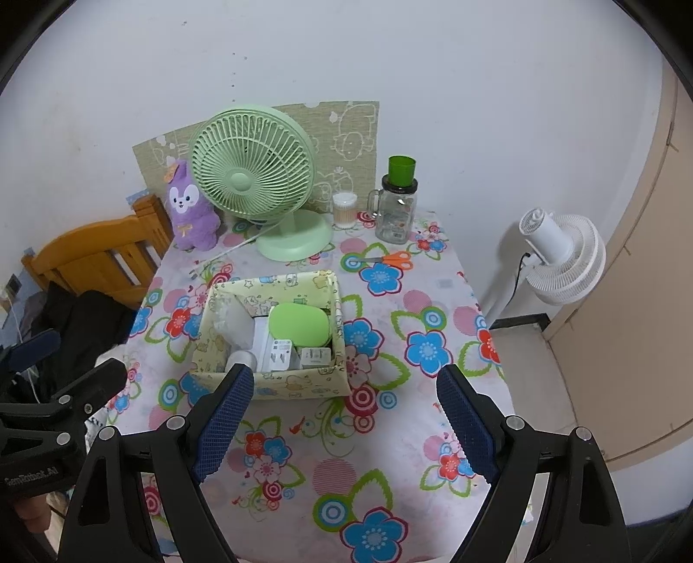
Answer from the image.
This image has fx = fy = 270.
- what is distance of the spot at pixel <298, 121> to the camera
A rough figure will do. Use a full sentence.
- Along the camera's viewing axis, the spot at pixel <298, 121> is 48 cm out.
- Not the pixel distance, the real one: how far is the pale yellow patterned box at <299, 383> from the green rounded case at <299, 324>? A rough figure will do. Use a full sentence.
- The distance separating the pale yellow patterned box at <299, 383> and the green rounded case at <299, 324> is roughly 11 cm.
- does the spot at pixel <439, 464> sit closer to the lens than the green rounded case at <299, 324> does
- Yes
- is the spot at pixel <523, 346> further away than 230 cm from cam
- No
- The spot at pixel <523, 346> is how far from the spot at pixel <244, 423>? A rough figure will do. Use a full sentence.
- The 3D distance between the spot at pixel <244, 423> and the spot at pixel <523, 346> comes to 141 cm.
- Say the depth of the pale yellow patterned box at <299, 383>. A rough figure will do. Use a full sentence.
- The pale yellow patterned box at <299, 383> sits 30 cm from the camera.
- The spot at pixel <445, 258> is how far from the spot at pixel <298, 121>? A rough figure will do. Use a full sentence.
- In the real scene, the spot at pixel <298, 121> and the spot at pixel <445, 258> are separated by 44 cm, point to point.
